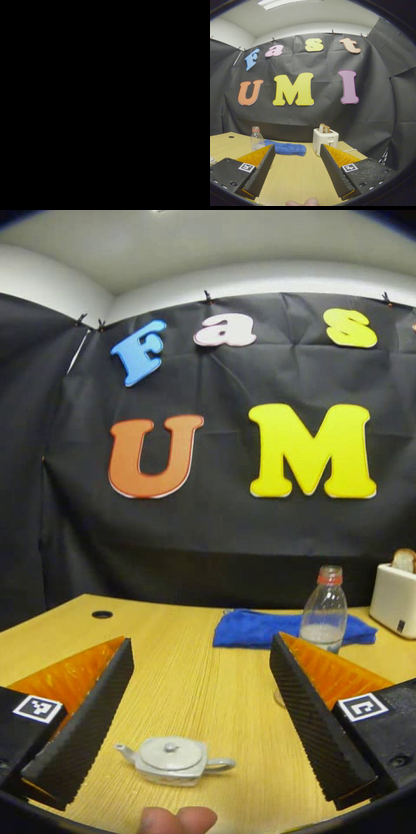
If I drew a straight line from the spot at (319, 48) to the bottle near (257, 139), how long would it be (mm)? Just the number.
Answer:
1004
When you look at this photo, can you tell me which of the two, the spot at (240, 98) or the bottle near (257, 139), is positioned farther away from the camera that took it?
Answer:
spot at (240, 98)
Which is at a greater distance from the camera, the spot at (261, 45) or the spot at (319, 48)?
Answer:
spot at (261, 45)
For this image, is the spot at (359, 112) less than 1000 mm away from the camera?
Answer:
Yes.
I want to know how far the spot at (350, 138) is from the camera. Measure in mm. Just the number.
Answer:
693
